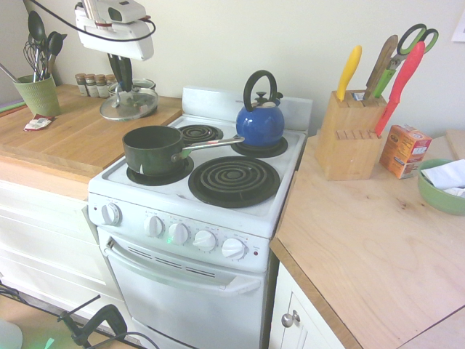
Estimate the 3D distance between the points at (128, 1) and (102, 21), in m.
0.070
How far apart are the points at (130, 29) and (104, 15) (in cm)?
5.7
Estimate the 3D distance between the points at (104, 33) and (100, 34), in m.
0.014
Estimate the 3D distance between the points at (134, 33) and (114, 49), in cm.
9.2
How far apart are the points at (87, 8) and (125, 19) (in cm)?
8.8
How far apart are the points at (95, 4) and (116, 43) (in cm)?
8.4
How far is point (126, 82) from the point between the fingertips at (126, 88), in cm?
2.6
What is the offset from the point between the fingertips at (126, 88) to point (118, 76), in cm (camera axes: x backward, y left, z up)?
2.8, 0.9, 2.1
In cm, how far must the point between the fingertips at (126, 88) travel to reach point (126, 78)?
3.8
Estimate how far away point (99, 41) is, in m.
0.656
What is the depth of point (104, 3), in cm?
56.5
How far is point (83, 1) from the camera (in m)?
0.574
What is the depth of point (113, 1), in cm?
57.5
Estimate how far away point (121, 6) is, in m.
0.571
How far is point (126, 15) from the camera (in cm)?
56.6
